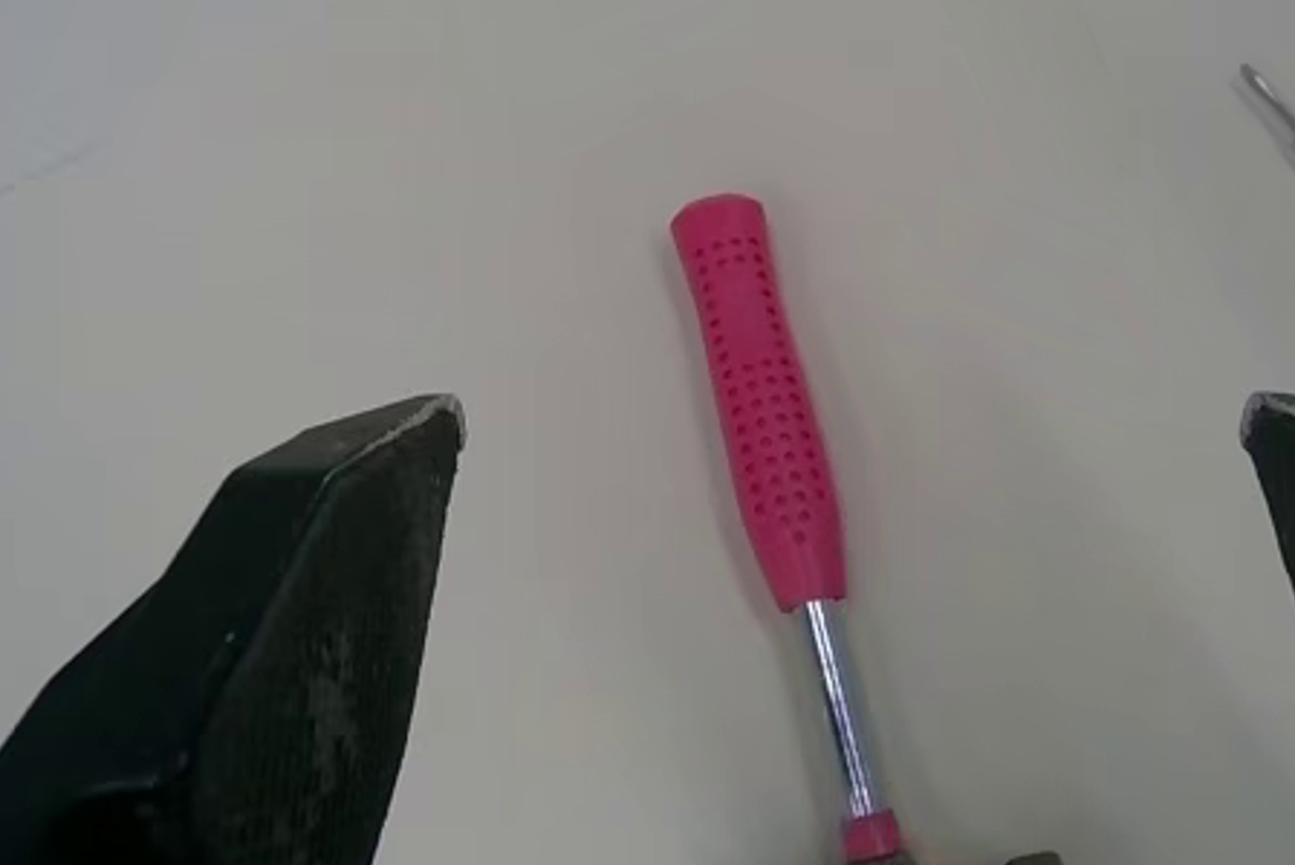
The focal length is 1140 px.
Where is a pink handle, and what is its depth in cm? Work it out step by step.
Pixel: (764, 403)
Edge pixels: (719, 411), (808, 390)
Span in the image = sqrt((808 - 719)^2 + (411 - 390)^2) = 91 px
True span ≈ 2.1 cm
Distance = focal length * true span / span in the image = 1140 * 2.1 / 91 = 26.3 cm
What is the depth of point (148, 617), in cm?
6.3
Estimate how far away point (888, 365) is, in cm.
27.1
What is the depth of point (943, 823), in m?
0.225
